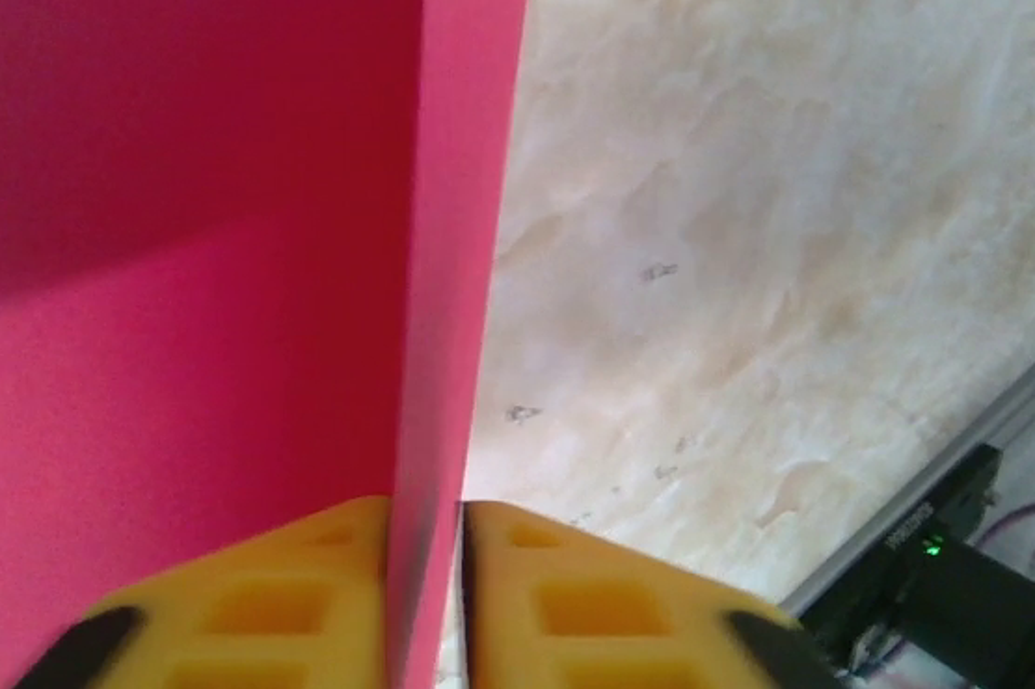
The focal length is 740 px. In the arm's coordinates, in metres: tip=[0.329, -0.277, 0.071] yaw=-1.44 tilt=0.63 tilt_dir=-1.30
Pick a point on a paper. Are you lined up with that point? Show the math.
Paper: pixel (181, 45)
Spot straight below the gripper: (272, 376)
Gap right in the picture ≈ -0.010 m
Gap up in the picture ≈ 0.058 m
Picture right, in the arm's axes = (cos(yaw), sin(yaw)) = (cos(-1.44), sin(-1.44)) = (0.130, -0.991)
Picture up, in the arm's axes = (-sin(yaw), cos(yaw)) = (0.991, 0.130)
Move = gap right × picture right + gap up × picture up = -0.010 × (0.130, -0.991) + 0.058 × (0.991, 0.130) = (0.056, 0.017) m
Goal = tip + move = (0.329, -0.277) + (0.056, 0.017) = (0.385, -0.260) m
Distance to move = √(0.056² + 0.017²) = 0.059 m
Lined up (within 0.02 m)? 0.059 ≥ 0.02, so no
